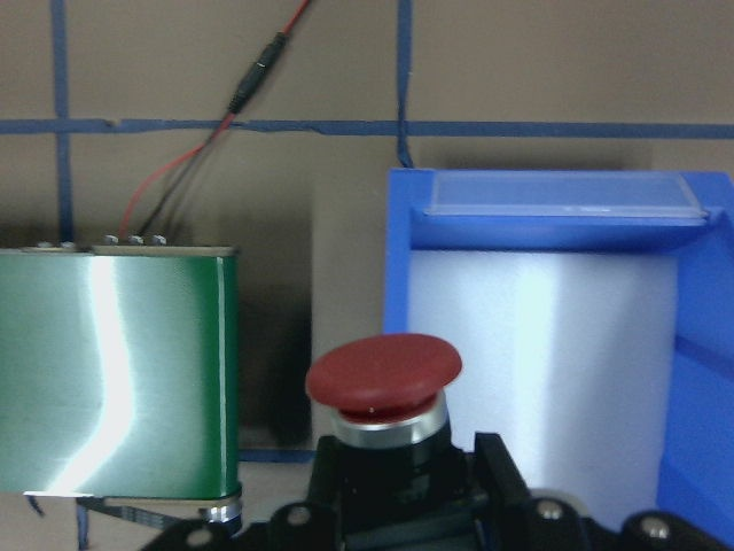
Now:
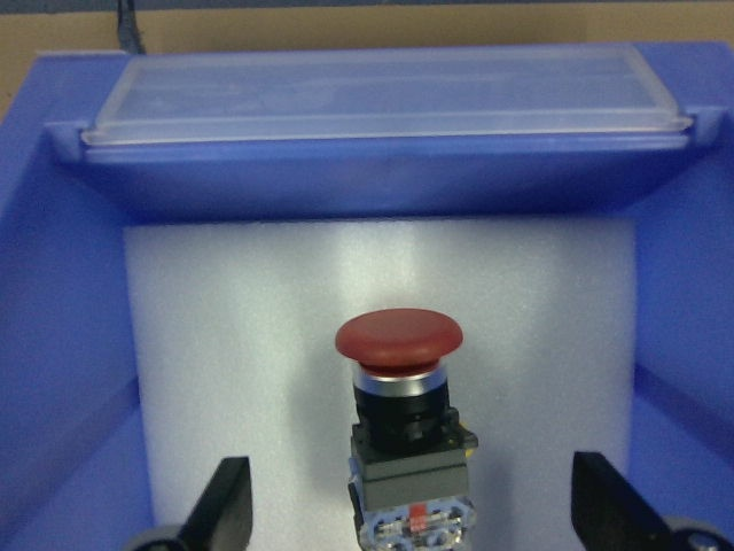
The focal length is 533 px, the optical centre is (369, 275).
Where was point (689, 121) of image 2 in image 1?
[706, 213]
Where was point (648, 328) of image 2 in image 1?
[683, 315]
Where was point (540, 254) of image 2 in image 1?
[626, 273]
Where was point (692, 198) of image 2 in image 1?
[706, 248]
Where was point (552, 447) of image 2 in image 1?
[628, 379]
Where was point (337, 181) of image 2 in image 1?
[530, 233]
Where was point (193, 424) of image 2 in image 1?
hidden
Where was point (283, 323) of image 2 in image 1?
[486, 303]
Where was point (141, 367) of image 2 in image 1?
[410, 323]
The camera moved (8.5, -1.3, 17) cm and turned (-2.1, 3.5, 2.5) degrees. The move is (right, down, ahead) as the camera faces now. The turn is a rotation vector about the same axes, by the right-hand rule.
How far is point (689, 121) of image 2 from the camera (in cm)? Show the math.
Same point in image 1: (706, 213)
Lens distortion: small
Without the rotation = (706, 213) rotated by (2.1, -3.5, -2.5) degrees = (660, 182)
Disparity in y = 182 - 121 = 61 px
Pixels from centre = 182 - 275 = -93 px
Depth = (focal length * move down - pixels from centre * move ahead) / disparity = (533 * (-1.3) - (-93) * 17) / 61 = (-692.9 - (-1581)) / 61 = 888.1 / 61 = 14.6 cm
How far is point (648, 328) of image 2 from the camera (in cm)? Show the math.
Same point in image 1: (683, 315)
Lens distortion: small
Without the rotation = (683, 315) rotated by (2.1, -3.5, -2.5) degrees = (641, 282)
Disparity in y = 282 - 328 = -46 px
Pixels from centre = 282 - 275 = 7 px
Depth = (focal length * move down - pixels from centre * move ahead) / disparity = (533 * (-1.3) - 7 * 17) / (-46) = (-692.9 - 119) / (-46) = -811.9 / (-46) = 17.6 cm
